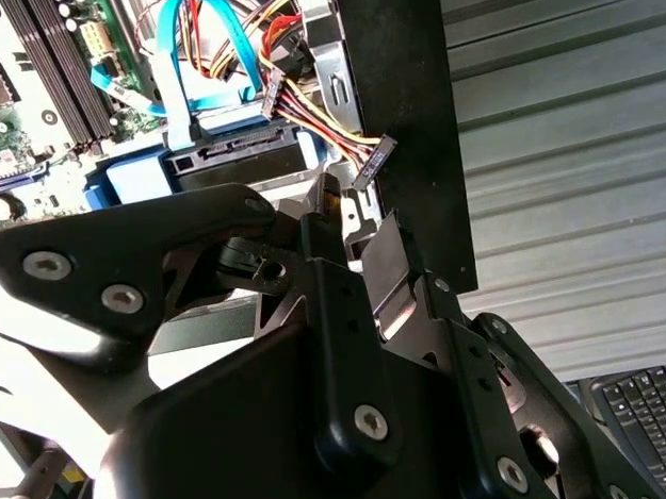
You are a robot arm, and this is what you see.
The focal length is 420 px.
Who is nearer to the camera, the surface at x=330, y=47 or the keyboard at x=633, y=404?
surface at x=330, y=47
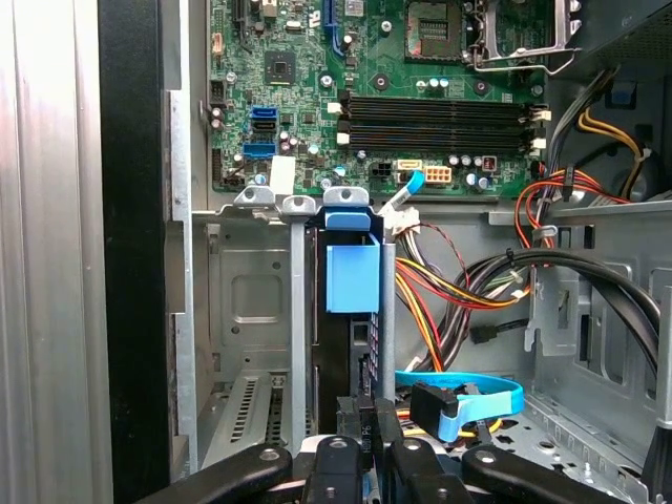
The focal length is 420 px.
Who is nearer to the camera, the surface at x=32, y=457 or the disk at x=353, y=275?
disk at x=353, y=275
